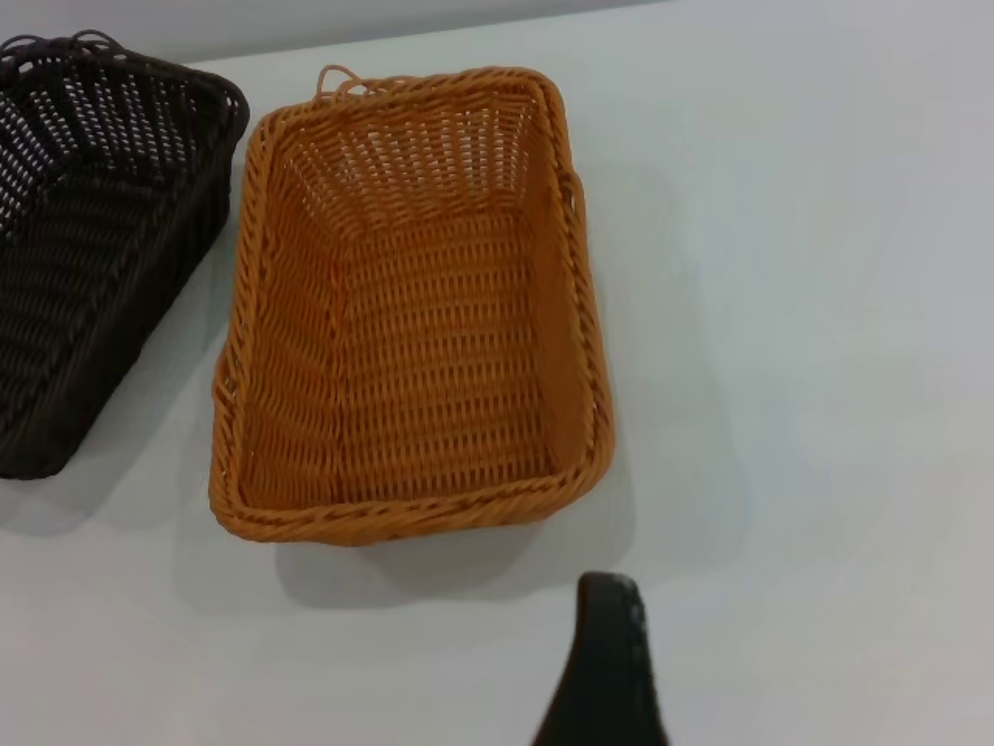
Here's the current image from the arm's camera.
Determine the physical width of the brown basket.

approximately 0.194 meters

